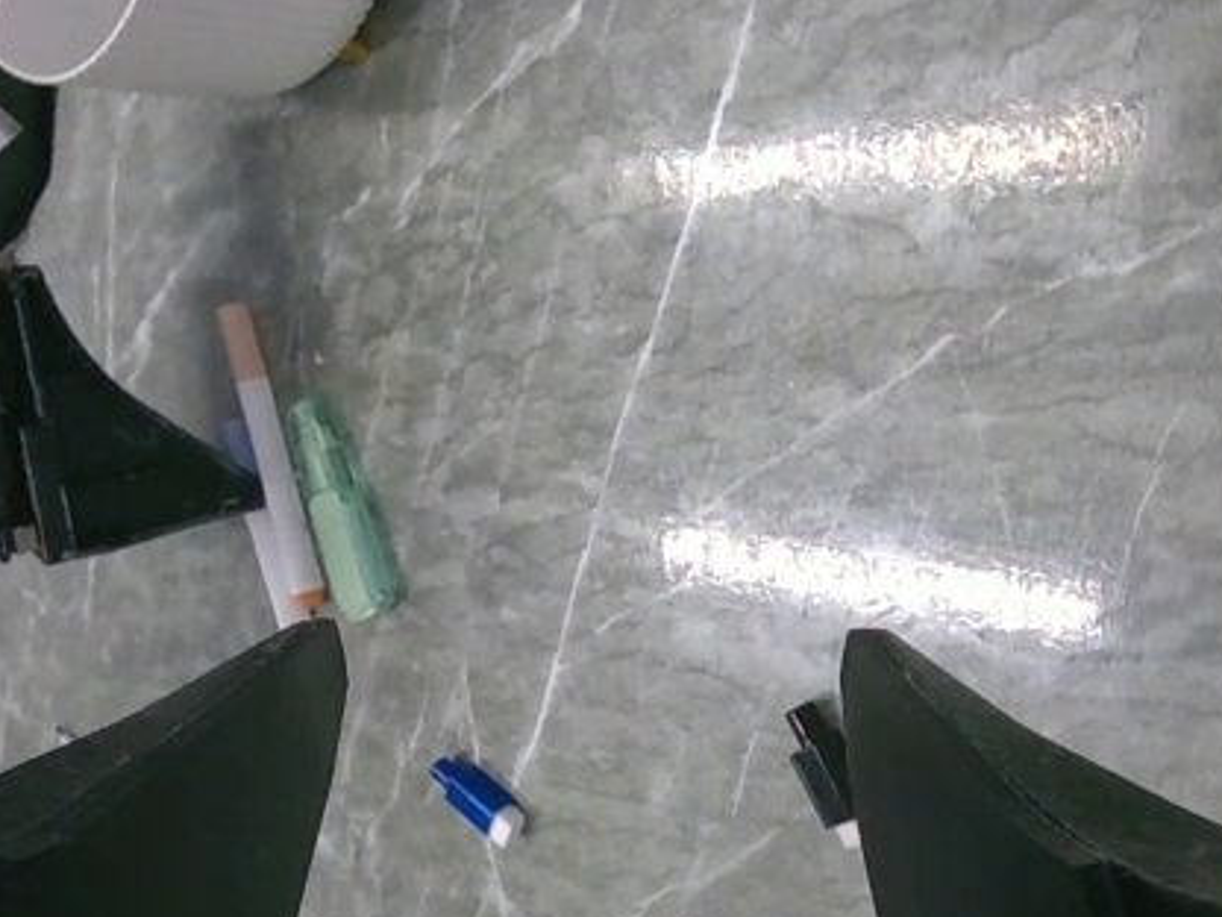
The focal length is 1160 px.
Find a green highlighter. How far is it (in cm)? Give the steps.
Position in the image: (342, 498)
Edge pixels: (312, 398), (374, 616)
Apparent span = sqrt((374 - 312)^2 + (616 - 398)^2) = 227 px
Physical span ≈ 8.5 cm
Distance from the camera = focal length * physical span / apparent span = 1160 * 8.5 / 227 = 43.4 cm
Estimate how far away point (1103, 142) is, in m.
0.257
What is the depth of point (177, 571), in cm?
52.4
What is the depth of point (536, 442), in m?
0.376
